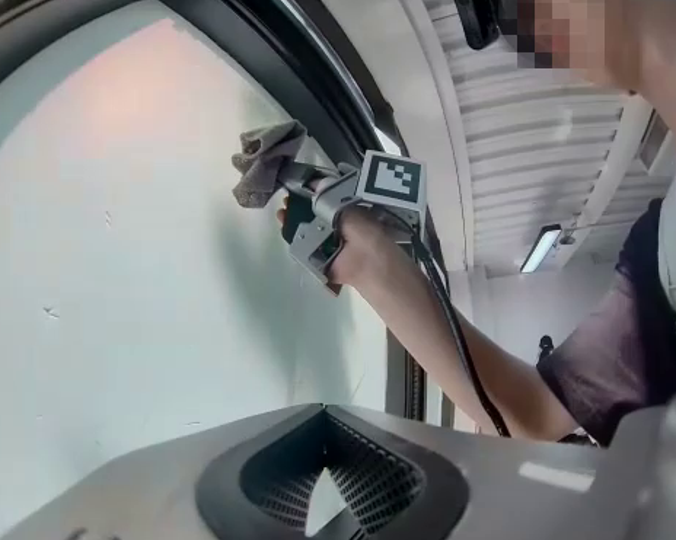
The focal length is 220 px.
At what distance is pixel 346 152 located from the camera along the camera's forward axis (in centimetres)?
46.2

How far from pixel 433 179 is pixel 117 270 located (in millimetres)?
1908

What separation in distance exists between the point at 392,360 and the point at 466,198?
6.002 feet

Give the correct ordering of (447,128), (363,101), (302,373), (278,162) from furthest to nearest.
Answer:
1. (447,128)
2. (363,101)
3. (302,373)
4. (278,162)

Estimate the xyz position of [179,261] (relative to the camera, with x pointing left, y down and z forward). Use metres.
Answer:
(0.143, -0.011, 0.172)

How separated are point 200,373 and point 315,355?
0.18 metres

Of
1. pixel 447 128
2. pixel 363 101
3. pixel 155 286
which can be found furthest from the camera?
pixel 447 128

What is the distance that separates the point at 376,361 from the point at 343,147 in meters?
0.50

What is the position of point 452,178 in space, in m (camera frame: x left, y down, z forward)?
(-0.899, -0.731, 1.609)

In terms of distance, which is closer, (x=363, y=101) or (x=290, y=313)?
(x=290, y=313)

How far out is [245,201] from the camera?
23.9cm

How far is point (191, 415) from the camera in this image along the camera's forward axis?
0.14 metres

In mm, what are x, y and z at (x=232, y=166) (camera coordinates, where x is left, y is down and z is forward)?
(128, -131, 245)

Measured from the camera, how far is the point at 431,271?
20.9 cm

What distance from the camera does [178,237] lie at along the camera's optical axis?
0.573ft

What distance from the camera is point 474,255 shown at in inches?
112.05

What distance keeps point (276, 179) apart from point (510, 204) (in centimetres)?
257.3

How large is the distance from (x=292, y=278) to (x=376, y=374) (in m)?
0.35

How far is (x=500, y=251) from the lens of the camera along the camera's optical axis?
2676mm

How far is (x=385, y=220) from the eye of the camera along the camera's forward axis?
0.23 meters

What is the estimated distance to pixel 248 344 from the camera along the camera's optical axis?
21.9 cm

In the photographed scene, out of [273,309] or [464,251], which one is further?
[464,251]

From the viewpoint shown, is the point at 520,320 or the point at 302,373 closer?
the point at 302,373
